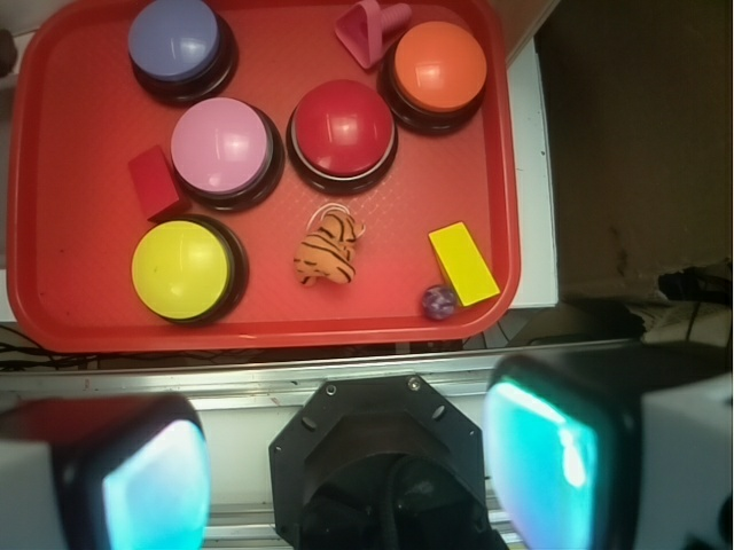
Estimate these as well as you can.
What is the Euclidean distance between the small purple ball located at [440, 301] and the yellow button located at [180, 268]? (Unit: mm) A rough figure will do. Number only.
187
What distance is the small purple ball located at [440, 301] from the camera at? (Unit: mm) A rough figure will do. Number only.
280
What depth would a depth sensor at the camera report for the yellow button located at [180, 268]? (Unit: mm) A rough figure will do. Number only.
257
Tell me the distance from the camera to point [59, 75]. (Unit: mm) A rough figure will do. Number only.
295
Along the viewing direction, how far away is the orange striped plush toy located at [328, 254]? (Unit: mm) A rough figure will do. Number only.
257
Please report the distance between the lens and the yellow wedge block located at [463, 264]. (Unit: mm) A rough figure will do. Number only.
290
